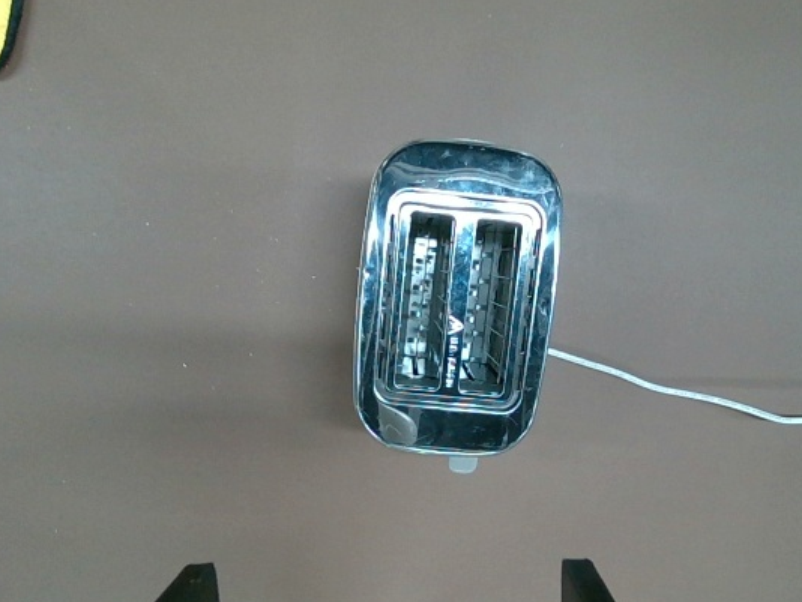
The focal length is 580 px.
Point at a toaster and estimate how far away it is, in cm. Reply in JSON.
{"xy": [460, 248], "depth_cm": 45.2}
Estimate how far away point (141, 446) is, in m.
0.648
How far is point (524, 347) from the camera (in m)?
0.469
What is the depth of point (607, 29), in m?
0.597
